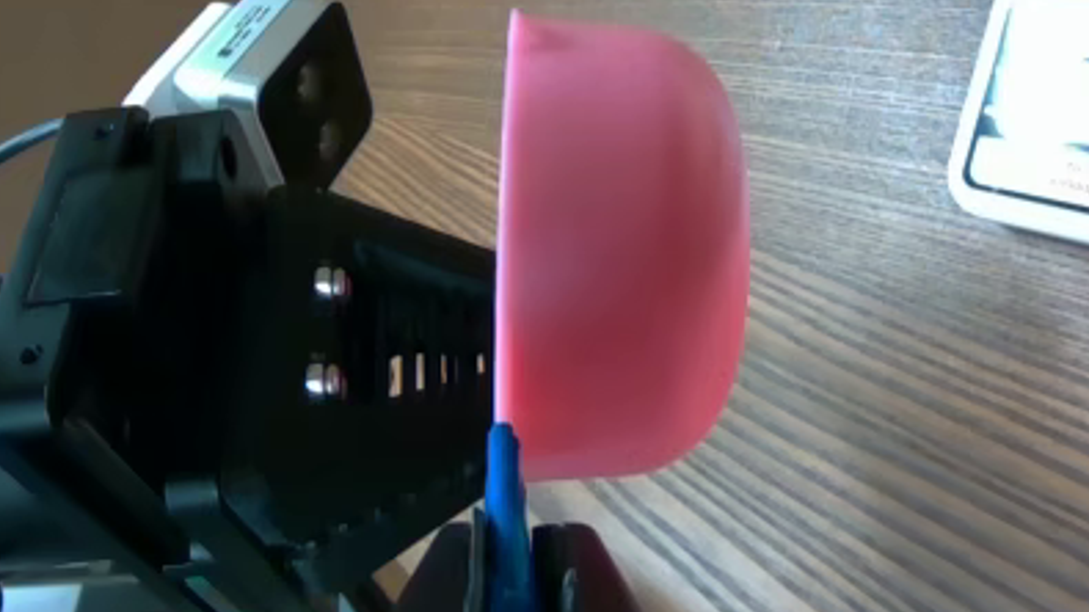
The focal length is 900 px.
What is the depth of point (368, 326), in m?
0.17
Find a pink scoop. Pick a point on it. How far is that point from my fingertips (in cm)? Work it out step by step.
Where the fingertips would meet: pixel (518, 566), depth ≈ 9.5 cm
Pink scoop: pixel (624, 213), depth ≈ 11.5 cm
Forward = object depth − fingertip depth = 11.5 − 9.5 = 2.0 cm
Right of the fingertips ≈ 1.4 cm
Down from the fingertips ≈ -3.8 cm
Total distance = √(forward² + right² + down²) = √(2.0² + 1.4² + (-3.8)²) = 4.5 cm
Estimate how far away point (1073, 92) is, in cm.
22.0
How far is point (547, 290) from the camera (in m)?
0.11
